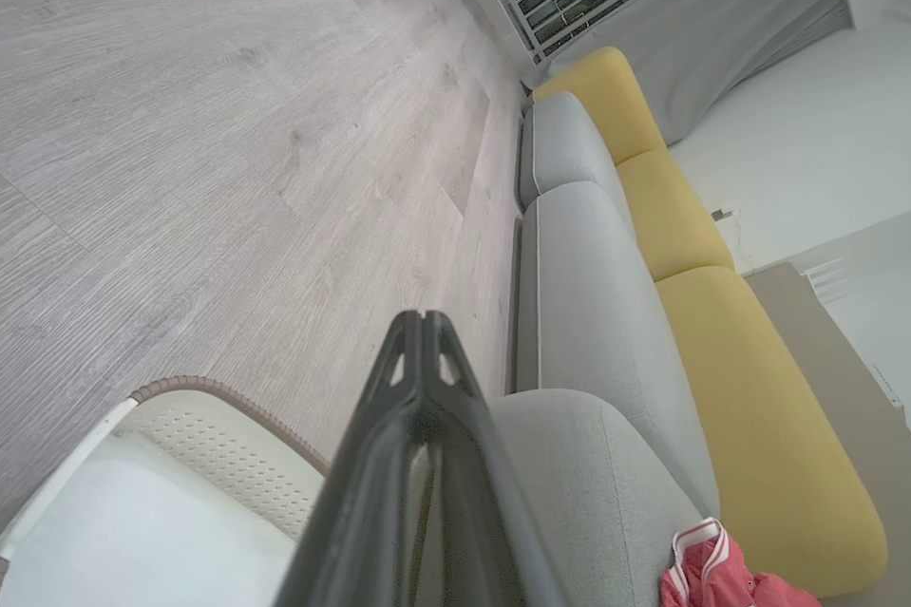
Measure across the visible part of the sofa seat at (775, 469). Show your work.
True span ≈ 112.3 cm
Edge pixels: (673, 277), (841, 594)
Span in the image = sqrt((841 - 673)^2 + (594 - 277)^2) = 359 px
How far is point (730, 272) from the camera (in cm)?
183.5
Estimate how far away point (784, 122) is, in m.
2.722
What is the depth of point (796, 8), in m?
2.936
